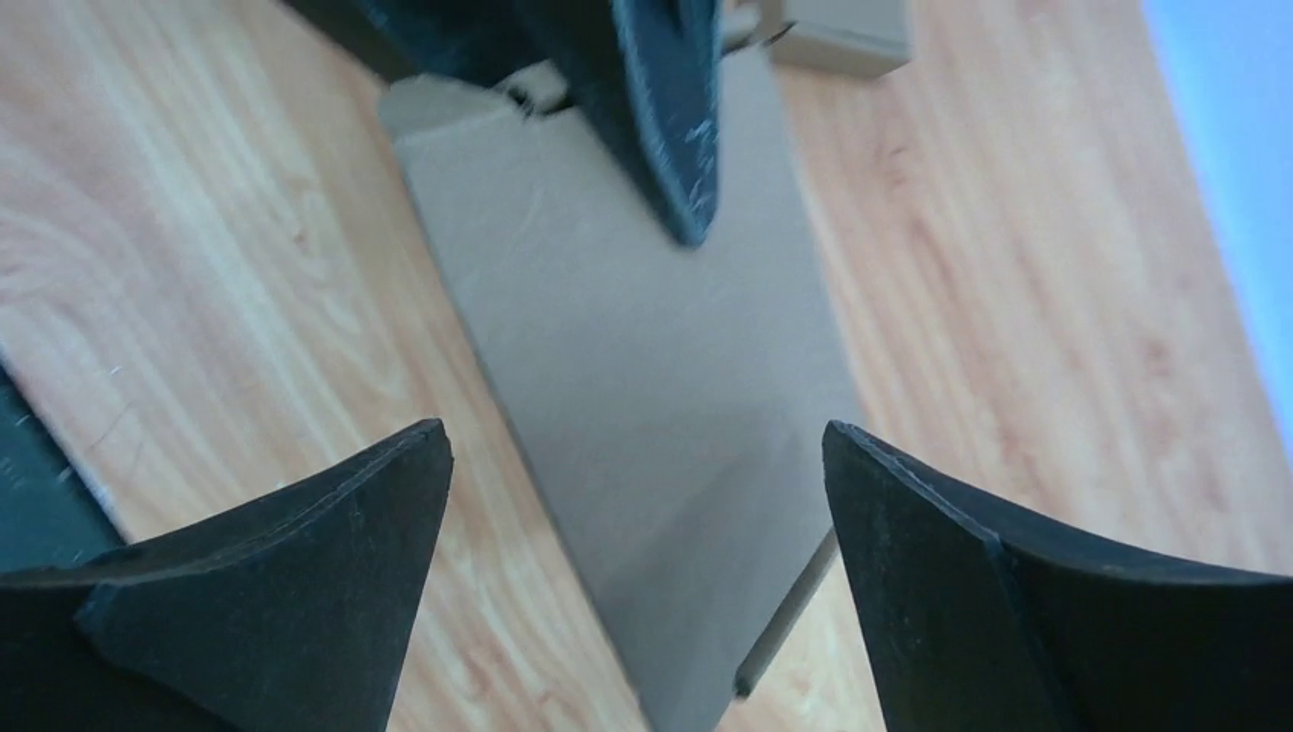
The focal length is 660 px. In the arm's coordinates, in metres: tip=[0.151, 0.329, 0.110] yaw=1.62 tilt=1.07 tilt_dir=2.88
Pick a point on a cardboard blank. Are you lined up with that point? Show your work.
Cardboard blank: pixel (662, 354)
Going straight down, the gripper lands at: (613, 441)
Gap right in the picture: about 0.001 m
Gap up in the picture: about 0.018 m
Picture right, in the arm's axes = (cos(yaw), sin(yaw)) = (cos(1.62), sin(1.62)) = (-0.049, 0.999)
Picture up, in the arm's axes = (-sin(yaw), cos(yaw)) = (-0.999, -0.049)
Move = gap right * picture right + gap up * picture up = 0.001 * (-0.049, 0.999) + 0.018 * (-0.999, -0.049) = (-0.018, 0.000) m
New position = tip + move = (0.151, 0.329) + (-0.018, 0.000) = (0.133, 0.329) m
Length of the move = sqrt((-0.018)^2 + 0.000^2) = 0.018 m
Lined up (within 0.02 m)? 0.018 < 0.02, so yes
